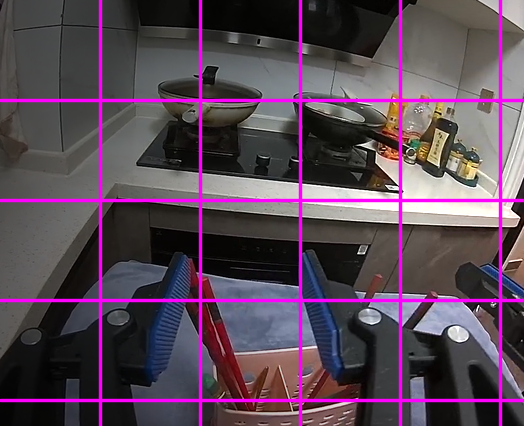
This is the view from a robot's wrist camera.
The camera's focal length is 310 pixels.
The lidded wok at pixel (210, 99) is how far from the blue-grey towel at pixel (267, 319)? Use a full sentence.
A string stretched from the blue-grey towel at pixel (267, 319) to the lidded wok at pixel (210, 99) would measure 22.4 in.

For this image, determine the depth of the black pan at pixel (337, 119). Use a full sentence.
The black pan at pixel (337, 119) appears at a camera distance of 32.8 in.

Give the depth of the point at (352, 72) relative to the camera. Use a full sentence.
The depth of the point at (352, 72) is 43.9 in.

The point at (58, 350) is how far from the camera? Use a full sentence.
The point at (58, 350) is at a depth of 2.7 in.

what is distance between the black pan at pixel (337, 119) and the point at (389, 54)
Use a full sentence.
A string stretched from the black pan at pixel (337, 119) to the point at (389, 54) would measure 22.0 in.

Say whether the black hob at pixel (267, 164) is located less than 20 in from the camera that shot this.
no

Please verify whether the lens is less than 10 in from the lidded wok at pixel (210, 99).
no

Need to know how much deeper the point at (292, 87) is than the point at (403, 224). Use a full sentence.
Relative to the point at (403, 224), the point at (292, 87) is further back by 13.3 in.

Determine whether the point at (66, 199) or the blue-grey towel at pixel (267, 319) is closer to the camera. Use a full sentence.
In the comparison between the point at (66, 199) and the blue-grey towel at pixel (267, 319), the closer to the camera is the blue-grey towel at pixel (267, 319).

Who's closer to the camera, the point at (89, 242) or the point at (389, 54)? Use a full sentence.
Between the point at (89, 242) and the point at (389, 54), the one that comes first in depth is the point at (89, 242).

